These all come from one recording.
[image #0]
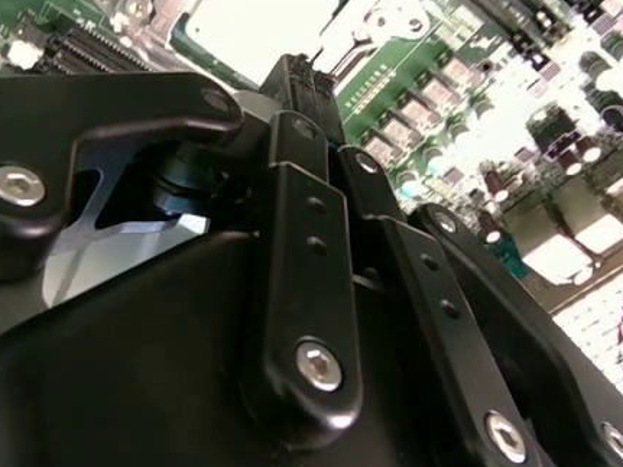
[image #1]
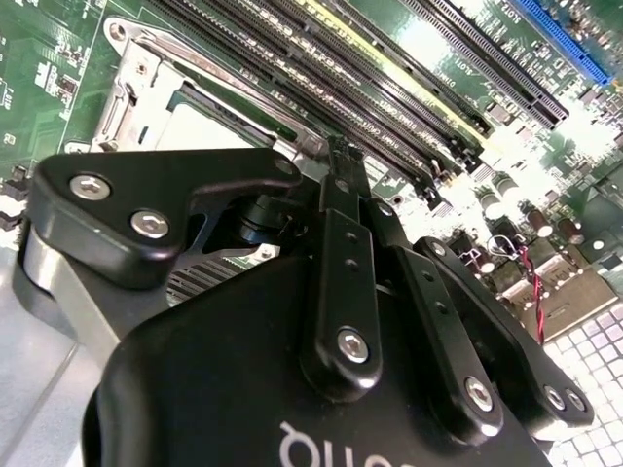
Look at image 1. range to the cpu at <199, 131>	150 millimeters
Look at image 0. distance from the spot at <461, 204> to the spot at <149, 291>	204 millimeters
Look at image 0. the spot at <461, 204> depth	258 millimeters
